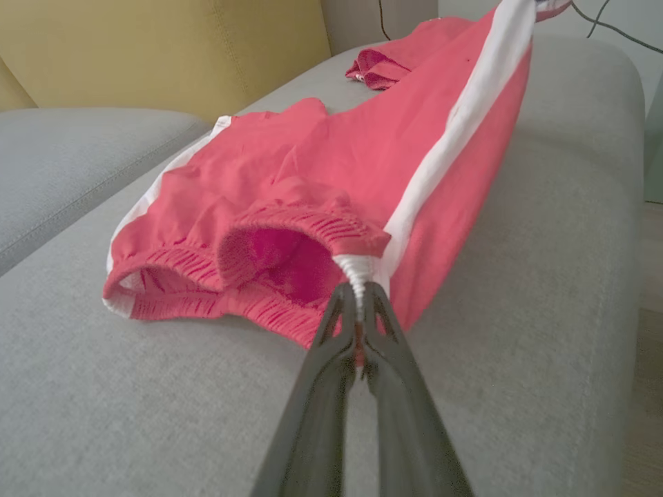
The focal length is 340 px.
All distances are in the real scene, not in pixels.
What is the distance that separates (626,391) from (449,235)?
0.129 m

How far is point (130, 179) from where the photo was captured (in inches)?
22.05

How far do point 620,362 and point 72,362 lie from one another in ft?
1.021

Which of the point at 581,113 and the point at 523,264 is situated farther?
the point at 581,113

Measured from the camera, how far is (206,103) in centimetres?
70.9

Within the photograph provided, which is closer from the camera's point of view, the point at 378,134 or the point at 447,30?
the point at 378,134

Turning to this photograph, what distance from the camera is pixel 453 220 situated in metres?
0.146

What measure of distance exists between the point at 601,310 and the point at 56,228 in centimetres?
63.1

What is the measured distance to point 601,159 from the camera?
26.5 cm

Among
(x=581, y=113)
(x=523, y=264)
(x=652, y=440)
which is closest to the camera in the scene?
(x=523, y=264)

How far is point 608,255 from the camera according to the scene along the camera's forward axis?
0.206 metres

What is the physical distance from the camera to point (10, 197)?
512mm

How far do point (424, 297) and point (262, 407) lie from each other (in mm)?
94

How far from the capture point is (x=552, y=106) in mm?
324

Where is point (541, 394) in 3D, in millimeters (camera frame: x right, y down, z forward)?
(101, 71, 151)

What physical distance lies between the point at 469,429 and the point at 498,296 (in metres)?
0.076

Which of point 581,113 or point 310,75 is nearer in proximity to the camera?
point 581,113

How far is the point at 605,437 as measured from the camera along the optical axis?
0.141 meters

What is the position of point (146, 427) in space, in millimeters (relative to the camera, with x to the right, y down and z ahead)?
(-89, 87, 163)

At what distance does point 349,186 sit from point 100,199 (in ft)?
1.520

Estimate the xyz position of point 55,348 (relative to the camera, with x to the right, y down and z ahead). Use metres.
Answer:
(-0.172, 0.063, 0.214)

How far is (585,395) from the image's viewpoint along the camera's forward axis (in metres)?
0.152

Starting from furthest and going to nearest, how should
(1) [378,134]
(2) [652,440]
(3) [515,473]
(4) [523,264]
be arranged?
(2) [652,440] → (1) [378,134] → (4) [523,264] → (3) [515,473]
